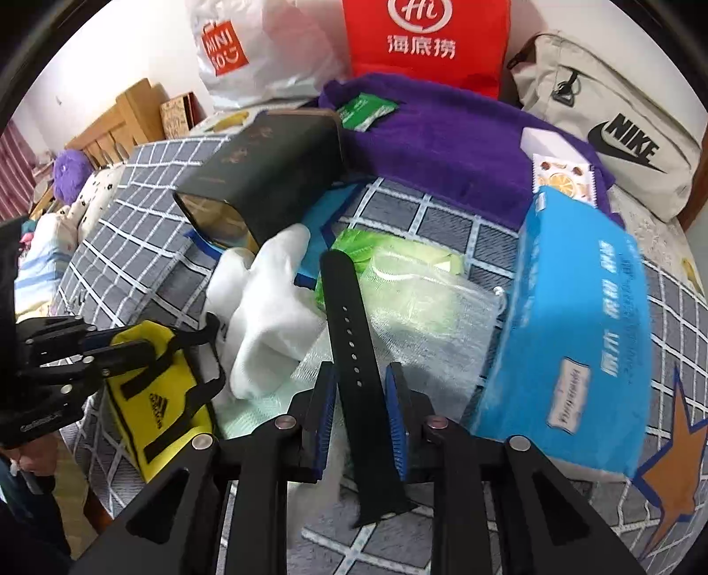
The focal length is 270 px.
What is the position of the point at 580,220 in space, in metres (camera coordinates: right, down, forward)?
(0.128, -0.046, 0.114)

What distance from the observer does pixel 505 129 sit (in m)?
0.258

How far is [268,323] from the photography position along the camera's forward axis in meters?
0.113

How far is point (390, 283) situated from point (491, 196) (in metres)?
0.111

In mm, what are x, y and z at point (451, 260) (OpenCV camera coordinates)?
(50, -22, 141)

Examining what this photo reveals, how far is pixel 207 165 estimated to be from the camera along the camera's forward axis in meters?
0.155

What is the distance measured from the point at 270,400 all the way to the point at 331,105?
12.44 inches

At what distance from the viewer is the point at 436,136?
0.250 metres

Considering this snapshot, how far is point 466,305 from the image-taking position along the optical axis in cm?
13.0

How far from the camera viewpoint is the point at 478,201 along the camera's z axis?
0.183 m

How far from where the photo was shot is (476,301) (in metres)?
0.131

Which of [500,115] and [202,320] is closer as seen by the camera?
[202,320]

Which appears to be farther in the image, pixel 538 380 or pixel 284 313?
pixel 284 313

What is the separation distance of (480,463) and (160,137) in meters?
1.061

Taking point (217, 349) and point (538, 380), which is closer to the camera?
point (538, 380)

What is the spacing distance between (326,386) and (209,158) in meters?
0.182

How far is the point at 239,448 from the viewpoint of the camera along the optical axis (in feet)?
0.221

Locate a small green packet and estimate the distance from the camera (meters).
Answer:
(365, 111), 0.269 meters
